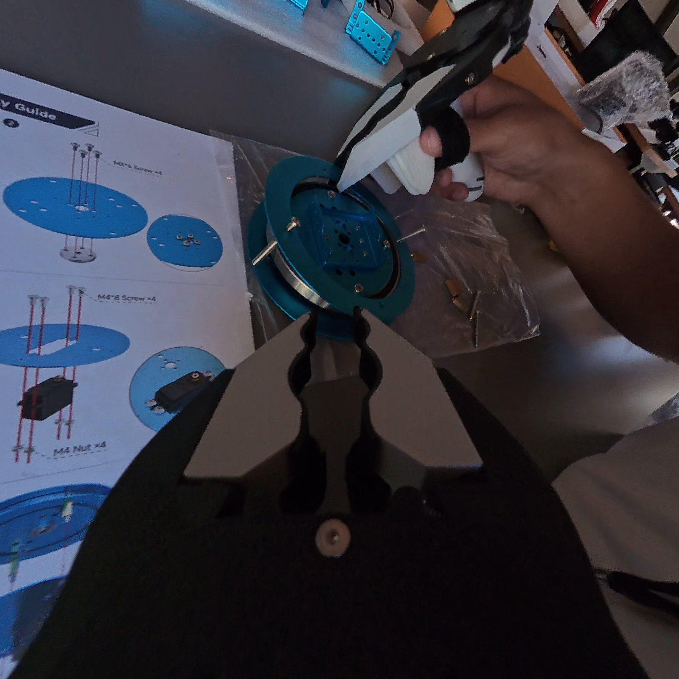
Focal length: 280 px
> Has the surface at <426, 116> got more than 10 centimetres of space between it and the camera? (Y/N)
Y
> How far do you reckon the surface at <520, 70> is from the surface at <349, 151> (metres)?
about 0.373 metres
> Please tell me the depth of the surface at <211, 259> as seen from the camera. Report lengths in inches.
about 6.3 inches
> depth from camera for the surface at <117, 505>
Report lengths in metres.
about 0.058 metres
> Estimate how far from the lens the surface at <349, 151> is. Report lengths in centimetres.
about 19.3 centimetres
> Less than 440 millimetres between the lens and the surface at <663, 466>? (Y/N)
Y
